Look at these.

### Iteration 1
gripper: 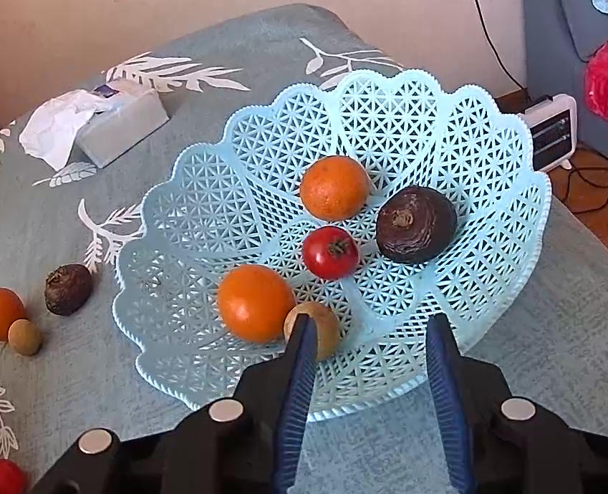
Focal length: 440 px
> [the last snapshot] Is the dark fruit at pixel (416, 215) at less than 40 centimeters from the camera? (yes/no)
Yes

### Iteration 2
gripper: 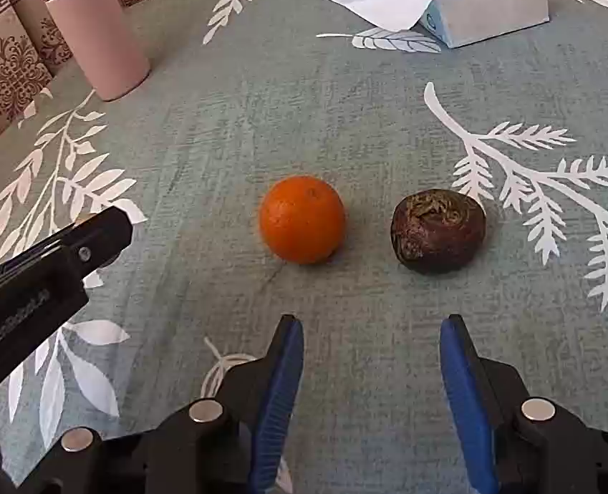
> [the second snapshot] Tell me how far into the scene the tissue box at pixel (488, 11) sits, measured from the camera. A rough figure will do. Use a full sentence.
The camera is separated from the tissue box at pixel (488, 11) by 25 centimeters.

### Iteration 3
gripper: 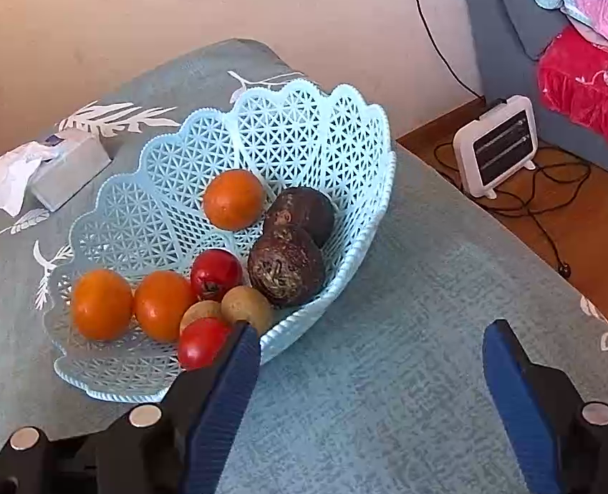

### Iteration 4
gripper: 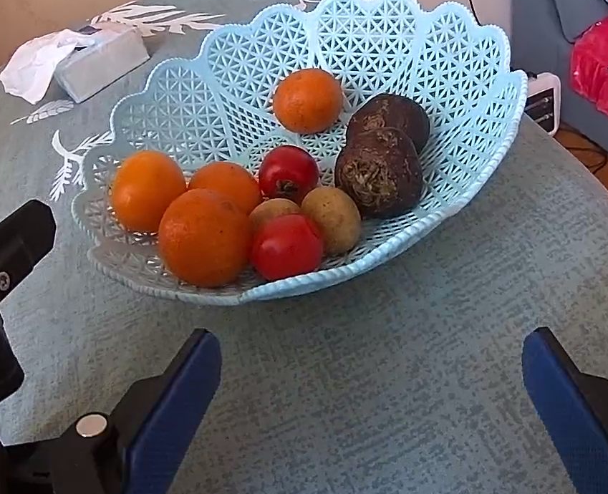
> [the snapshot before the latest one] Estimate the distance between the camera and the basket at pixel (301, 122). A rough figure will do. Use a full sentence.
The distance between the lens and the basket at pixel (301, 122) is 27 centimeters.
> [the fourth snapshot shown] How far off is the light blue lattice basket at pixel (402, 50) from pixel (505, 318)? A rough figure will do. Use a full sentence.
Taking depth into account, pixel (505, 318) and the light blue lattice basket at pixel (402, 50) are 17 centimeters apart.
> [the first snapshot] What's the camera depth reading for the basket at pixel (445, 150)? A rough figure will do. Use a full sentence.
Relative to the camera, the basket at pixel (445, 150) sits at a depth of 23 centimeters.
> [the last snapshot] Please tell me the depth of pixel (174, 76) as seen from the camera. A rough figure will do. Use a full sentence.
Pixel (174, 76) lies at roughly 25 centimeters from the camera.
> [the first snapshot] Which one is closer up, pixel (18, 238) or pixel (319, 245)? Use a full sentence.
Of pixel (18, 238) and pixel (319, 245), the one in front from the camera's view is pixel (319, 245).
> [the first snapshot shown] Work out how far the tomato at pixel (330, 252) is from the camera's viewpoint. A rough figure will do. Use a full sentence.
Looking through the camera, the tomato at pixel (330, 252) is about 21 centimeters away.
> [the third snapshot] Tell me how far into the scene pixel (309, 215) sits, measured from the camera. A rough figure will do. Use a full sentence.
The distance between the lens and pixel (309, 215) is 22 centimeters.
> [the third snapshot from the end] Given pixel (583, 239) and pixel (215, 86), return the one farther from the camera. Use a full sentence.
Of pixel (583, 239) and pixel (215, 86), the one sitting further away is pixel (215, 86).
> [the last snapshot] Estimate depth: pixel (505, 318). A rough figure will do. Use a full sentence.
The distance between the lens and pixel (505, 318) is 14 centimeters.
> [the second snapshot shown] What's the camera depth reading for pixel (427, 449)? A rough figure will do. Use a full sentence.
From where the picture was taken, pixel (427, 449) is about 14 centimeters away.
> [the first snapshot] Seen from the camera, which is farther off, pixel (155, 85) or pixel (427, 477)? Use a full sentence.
Seen from the camera, of pixel (155, 85) and pixel (427, 477) the further one is pixel (155, 85).
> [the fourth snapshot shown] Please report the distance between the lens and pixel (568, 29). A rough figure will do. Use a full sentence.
From where the picture was taken, pixel (568, 29) is about 107 centimeters away.
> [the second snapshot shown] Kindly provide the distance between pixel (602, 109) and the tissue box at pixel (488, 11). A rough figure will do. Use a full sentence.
From pixel (602, 109) to the tissue box at pixel (488, 11) it is 11 centimeters.
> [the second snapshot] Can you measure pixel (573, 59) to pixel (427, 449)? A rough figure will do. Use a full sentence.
The actual distance between pixel (573, 59) and pixel (427, 449) is close to 25 centimeters.
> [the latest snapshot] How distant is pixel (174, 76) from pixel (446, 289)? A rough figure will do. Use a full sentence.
A straight line from pixel (446, 289) to pixel (174, 76) would be 21 centimeters long.
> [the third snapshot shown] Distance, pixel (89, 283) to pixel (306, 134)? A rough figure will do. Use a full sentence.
The 3D distance between pixel (89, 283) and pixel (306, 134) comes to 16 centimeters.
